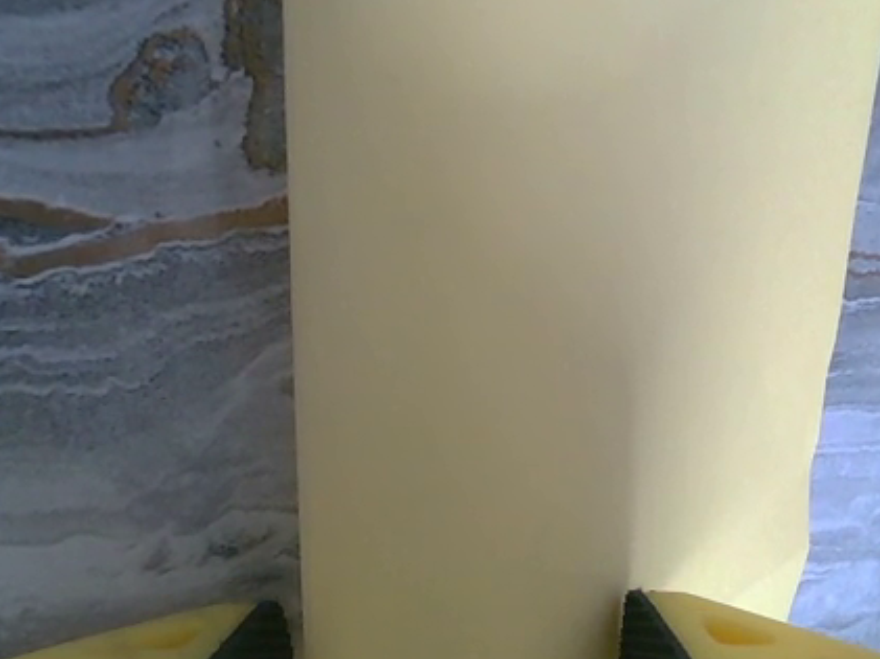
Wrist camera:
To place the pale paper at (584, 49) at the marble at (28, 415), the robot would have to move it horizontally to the left in the image.
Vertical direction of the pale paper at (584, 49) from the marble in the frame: up
